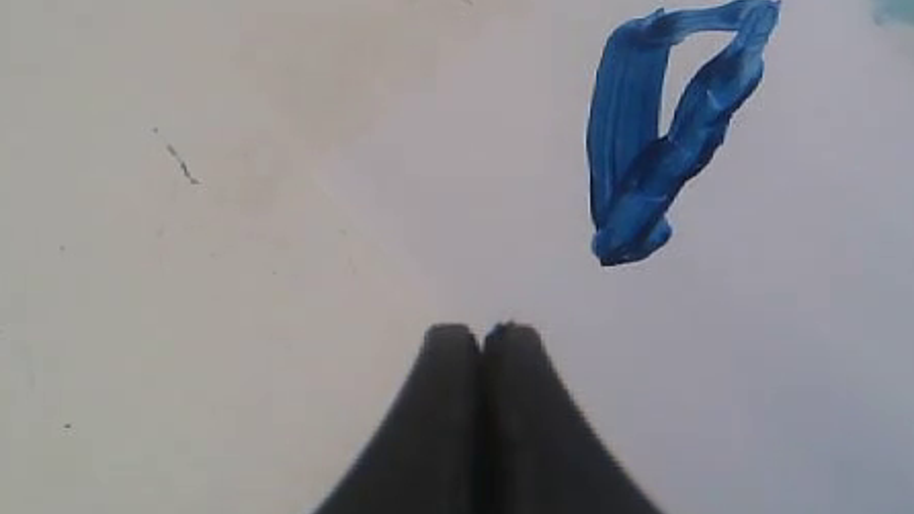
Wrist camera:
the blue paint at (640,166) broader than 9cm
no
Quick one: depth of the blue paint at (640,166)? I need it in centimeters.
38.8cm
